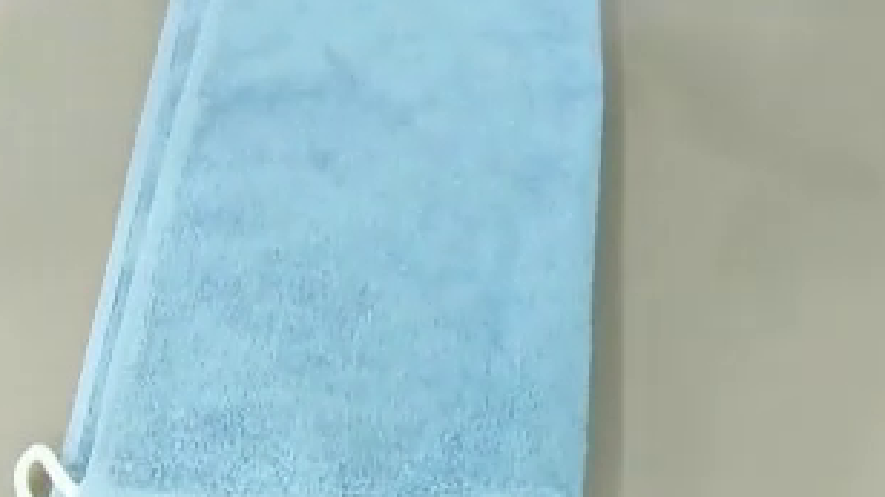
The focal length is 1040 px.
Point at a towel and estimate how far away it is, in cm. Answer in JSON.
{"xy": [354, 222], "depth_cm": 36.5}
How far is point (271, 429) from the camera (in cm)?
33.3
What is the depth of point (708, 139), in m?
0.381
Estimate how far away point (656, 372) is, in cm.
34.5
